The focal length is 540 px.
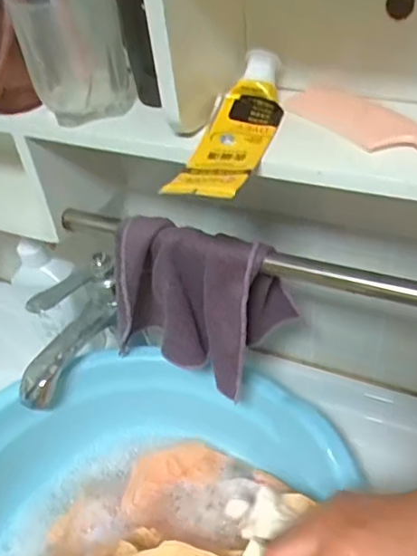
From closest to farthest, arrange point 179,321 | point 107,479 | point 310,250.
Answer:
point 179,321 → point 310,250 → point 107,479

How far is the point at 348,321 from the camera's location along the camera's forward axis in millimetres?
556

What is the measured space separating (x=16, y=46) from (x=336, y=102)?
243 millimetres

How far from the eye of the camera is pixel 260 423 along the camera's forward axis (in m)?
0.554

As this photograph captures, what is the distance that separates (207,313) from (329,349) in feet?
0.661

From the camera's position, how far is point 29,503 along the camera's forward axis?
57.0 cm

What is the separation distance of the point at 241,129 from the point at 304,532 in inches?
10.56

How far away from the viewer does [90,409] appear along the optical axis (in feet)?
1.933

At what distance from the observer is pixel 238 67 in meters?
0.409

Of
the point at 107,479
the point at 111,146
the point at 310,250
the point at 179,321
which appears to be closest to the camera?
the point at 111,146

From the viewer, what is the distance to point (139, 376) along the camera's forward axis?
1.876 ft

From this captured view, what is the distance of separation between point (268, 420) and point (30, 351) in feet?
1.108

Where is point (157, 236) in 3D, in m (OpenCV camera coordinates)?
(-0.042, -0.034, 0.460)

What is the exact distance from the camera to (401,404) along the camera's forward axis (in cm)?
57.7

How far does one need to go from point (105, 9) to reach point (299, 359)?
408 millimetres

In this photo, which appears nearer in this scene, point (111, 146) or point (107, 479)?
point (111, 146)

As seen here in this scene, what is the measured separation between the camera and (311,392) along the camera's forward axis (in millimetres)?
613

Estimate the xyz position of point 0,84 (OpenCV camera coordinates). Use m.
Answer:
(-0.162, -0.151, 0.439)

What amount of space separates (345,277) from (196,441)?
29.9 centimetres

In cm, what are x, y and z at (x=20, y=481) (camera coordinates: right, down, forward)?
(-19.6, 21.3, 57.2)

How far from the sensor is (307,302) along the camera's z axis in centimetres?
56.2

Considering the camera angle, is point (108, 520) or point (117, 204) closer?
point (108, 520)

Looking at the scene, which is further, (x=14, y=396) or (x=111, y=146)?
(x=14, y=396)
